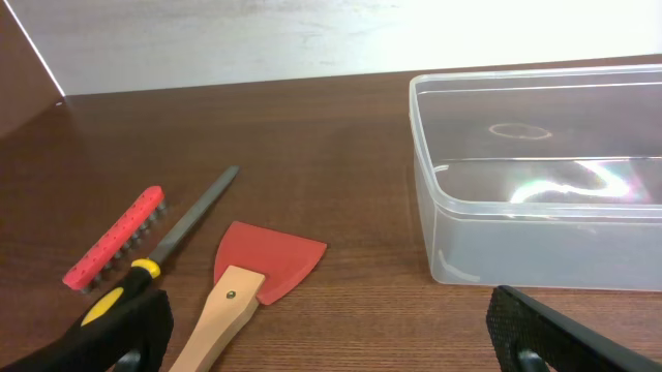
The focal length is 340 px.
Question: Excluding the object nearer the right edge of the view, which one remains, the scraper or the yellow-black handle?
Answer: the yellow-black handle

Question: Seen from the reverse side of a transparent slide of this photo, which side of the yellow-black handle is the scraper on: left or right?
Answer: left

